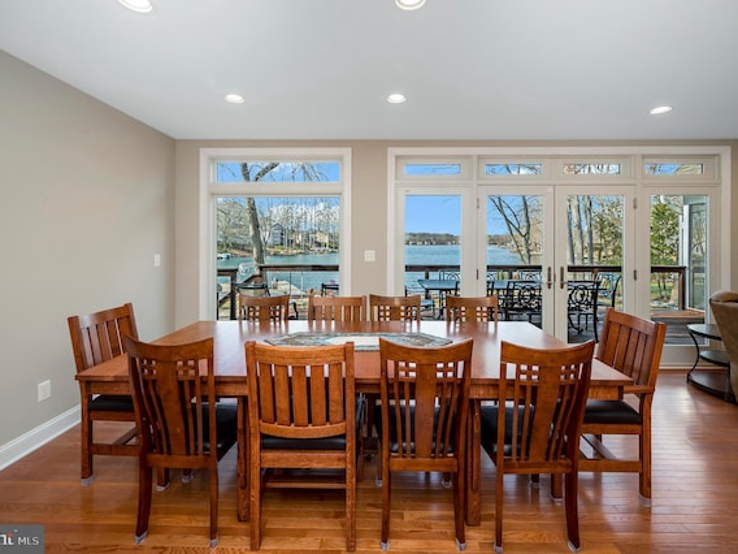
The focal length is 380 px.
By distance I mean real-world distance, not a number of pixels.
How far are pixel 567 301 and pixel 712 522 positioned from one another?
102 inches

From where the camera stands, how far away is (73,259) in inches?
111

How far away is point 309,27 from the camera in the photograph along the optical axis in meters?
2.08

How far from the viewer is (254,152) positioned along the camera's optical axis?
413cm

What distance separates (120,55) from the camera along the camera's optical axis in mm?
2368

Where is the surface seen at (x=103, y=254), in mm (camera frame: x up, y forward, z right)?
(185, 3108, -2159)

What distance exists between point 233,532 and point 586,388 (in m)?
1.66

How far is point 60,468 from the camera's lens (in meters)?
2.25

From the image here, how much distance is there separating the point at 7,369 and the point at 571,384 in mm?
3132

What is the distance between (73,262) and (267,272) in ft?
6.24

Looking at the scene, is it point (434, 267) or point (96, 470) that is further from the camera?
point (434, 267)

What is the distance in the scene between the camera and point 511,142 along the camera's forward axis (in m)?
4.02

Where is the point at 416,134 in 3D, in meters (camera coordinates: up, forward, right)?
(1.44, 3.86, 0.48)

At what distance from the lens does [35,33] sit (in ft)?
7.00

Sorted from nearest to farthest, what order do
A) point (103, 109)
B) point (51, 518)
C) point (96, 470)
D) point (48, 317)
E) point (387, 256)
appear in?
point (51, 518)
point (96, 470)
point (48, 317)
point (103, 109)
point (387, 256)

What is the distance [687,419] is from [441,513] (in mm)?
2331

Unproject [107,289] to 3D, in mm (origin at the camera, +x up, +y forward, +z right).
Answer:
(-101, 3148, -2154)

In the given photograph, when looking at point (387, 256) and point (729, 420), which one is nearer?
point (729, 420)

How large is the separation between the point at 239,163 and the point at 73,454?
3.04 m

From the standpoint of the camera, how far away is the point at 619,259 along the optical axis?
13.7 ft

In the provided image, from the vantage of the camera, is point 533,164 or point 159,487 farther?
point 533,164

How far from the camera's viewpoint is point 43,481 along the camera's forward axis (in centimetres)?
212

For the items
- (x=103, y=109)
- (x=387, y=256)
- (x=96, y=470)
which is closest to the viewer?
(x=96, y=470)
